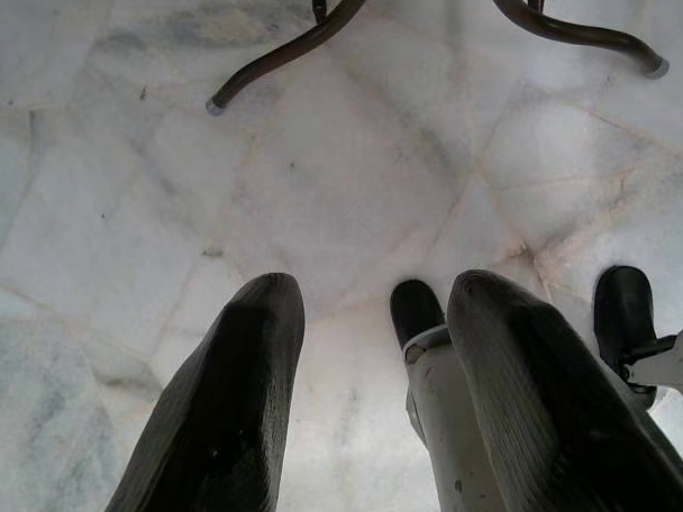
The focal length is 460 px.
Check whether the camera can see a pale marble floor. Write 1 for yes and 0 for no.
1
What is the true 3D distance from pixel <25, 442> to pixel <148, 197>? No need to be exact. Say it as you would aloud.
Forty-four centimetres
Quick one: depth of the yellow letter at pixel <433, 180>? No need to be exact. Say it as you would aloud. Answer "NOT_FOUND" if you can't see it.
NOT_FOUND
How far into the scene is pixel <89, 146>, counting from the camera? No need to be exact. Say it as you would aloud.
Seventy-four centimetres
